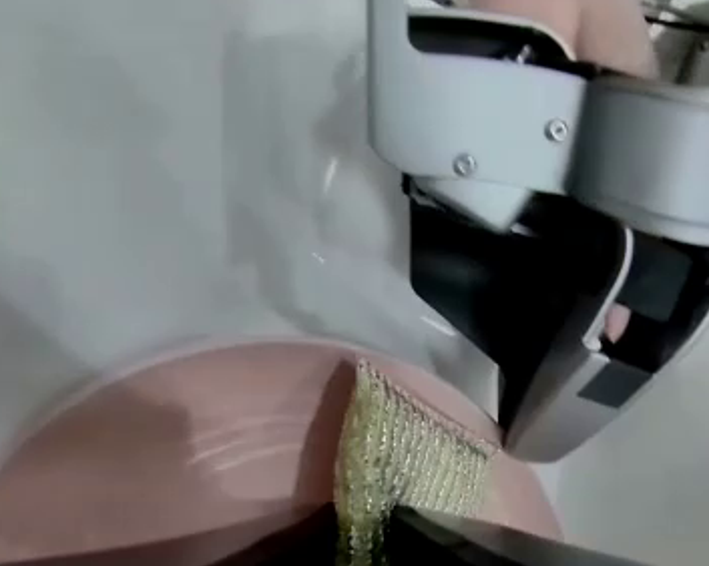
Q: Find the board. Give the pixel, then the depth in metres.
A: No board in view, so I can't say.
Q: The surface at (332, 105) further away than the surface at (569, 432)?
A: Yes
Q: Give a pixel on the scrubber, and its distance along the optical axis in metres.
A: (372, 542), 0.06 metres
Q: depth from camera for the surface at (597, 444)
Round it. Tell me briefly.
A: 0.15 metres, roughly.
